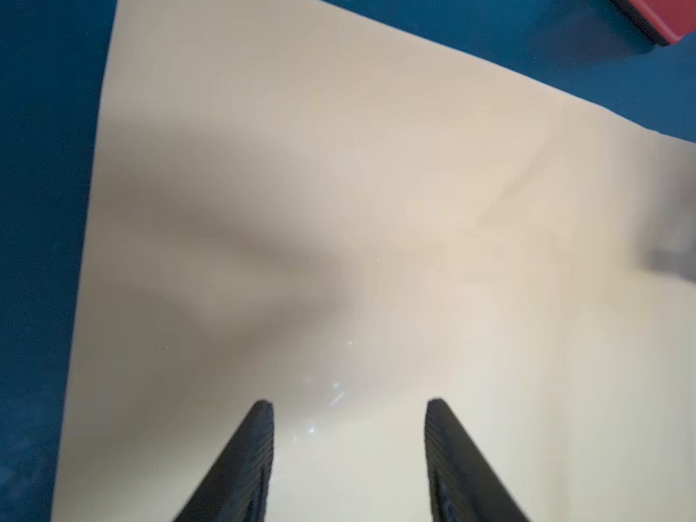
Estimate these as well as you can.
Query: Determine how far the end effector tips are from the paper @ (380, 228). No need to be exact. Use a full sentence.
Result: The gap between the jaw tips and the paper is about 66 millimeters.
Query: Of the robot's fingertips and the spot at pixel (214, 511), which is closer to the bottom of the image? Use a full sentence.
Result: The spot at pixel (214, 511) is closer to the bottom edge than the robot's fingertips.
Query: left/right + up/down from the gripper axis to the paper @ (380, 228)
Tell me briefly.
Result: You'd move 13 millimeters to the right and 23 millimeters up.
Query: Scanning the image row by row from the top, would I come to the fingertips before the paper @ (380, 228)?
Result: No.
